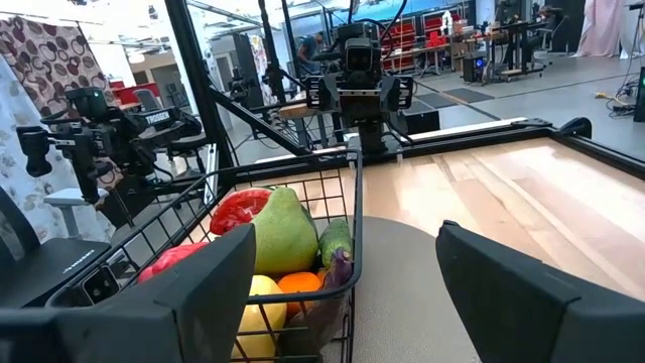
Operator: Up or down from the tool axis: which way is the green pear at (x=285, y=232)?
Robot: down
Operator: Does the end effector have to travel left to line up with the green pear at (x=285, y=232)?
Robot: yes
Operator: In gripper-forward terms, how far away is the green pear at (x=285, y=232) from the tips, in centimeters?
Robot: 19.7 cm
